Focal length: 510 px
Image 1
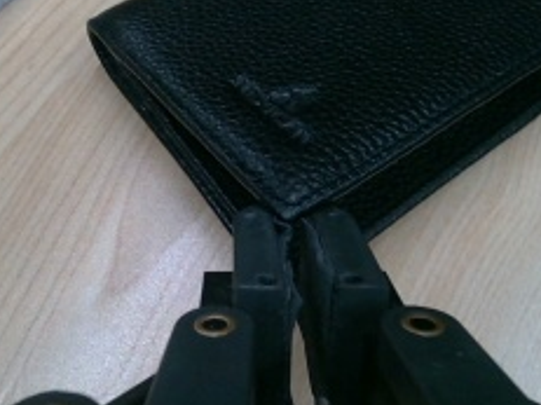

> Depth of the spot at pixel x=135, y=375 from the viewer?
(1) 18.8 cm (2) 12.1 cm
2
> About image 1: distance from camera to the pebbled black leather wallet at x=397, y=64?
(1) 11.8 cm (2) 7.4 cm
1
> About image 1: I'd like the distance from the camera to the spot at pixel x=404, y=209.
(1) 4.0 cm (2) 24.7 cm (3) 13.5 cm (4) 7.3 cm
3
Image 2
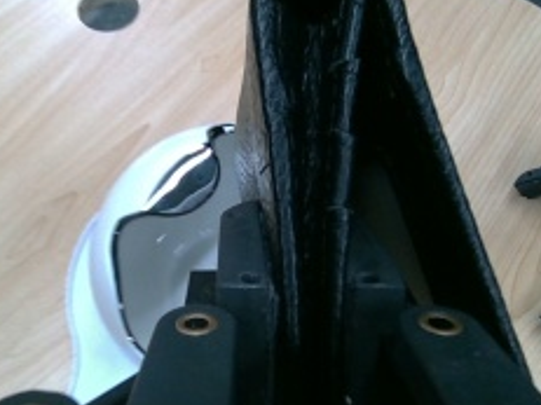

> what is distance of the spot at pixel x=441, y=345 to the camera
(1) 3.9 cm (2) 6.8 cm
2
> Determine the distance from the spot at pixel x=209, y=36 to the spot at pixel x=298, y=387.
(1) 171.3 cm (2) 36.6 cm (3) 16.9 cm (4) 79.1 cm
2
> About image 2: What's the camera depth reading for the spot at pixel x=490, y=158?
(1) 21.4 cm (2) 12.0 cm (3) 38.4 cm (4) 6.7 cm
3
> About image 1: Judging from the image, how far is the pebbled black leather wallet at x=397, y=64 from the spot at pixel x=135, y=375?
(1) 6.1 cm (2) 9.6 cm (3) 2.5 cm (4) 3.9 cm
2
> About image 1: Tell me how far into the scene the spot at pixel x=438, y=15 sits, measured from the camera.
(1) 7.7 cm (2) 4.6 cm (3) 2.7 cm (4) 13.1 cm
4
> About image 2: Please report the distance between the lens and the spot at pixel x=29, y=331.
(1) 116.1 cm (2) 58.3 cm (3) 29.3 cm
3
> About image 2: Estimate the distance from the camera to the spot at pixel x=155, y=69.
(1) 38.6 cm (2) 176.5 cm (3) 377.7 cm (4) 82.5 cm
1
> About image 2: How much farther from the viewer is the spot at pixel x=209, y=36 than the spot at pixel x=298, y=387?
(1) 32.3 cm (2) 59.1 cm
1
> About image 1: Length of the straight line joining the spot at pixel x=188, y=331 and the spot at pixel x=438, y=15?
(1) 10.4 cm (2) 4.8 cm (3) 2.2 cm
1
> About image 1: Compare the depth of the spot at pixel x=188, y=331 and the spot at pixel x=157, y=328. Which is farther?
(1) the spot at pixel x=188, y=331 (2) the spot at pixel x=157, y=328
2
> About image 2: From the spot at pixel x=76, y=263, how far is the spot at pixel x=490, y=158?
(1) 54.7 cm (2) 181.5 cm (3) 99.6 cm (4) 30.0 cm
4
